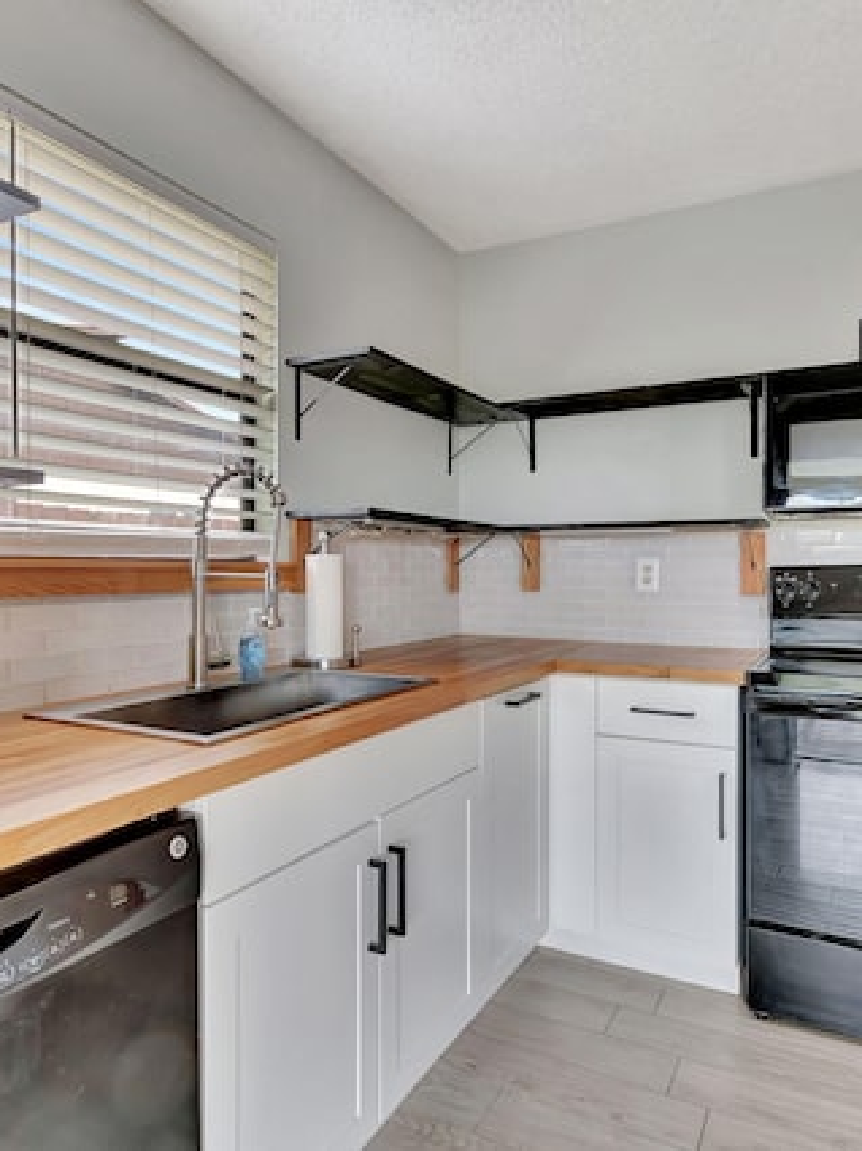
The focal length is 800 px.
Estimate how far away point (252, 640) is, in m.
1.959
